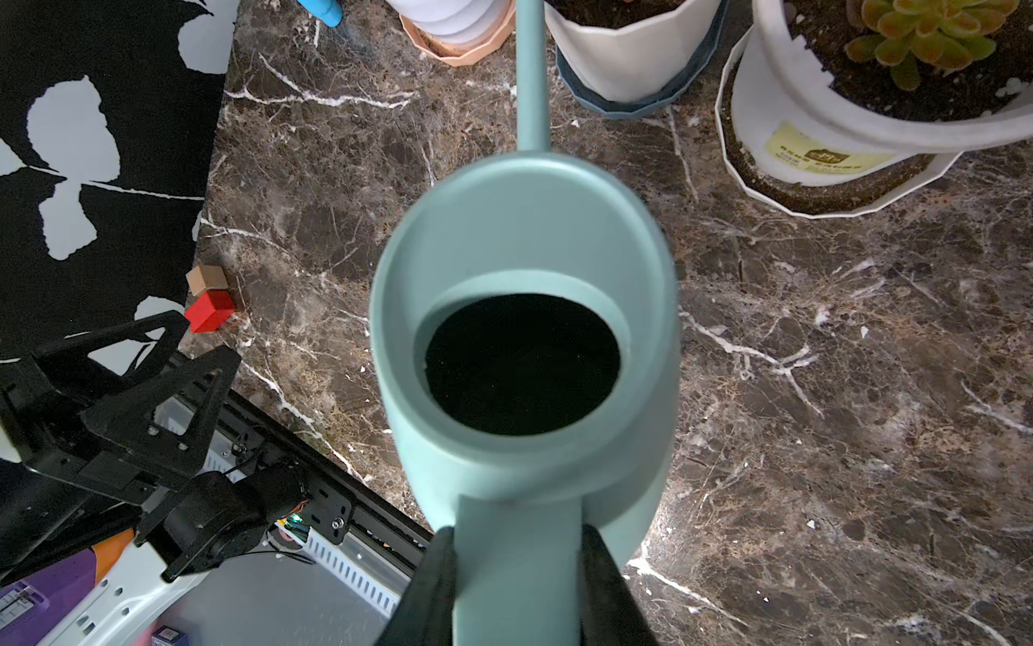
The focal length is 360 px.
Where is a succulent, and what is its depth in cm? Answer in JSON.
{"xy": [934, 32], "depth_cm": 17.3}
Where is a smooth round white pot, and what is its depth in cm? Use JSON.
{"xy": [625, 61], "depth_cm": 23.6}
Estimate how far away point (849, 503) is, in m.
0.301
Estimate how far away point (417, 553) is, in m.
0.444
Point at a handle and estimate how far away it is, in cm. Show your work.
Location: (518, 543)
Edge pixels: (458, 571), (577, 571)
Size in the image = 577 − 458 = 119 px
Physical size ≈ 2.4 cm
Depth = focal length × physical size / size in the image = 360 × 2.4 / 119 = 7.3 cm
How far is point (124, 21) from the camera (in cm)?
40.7
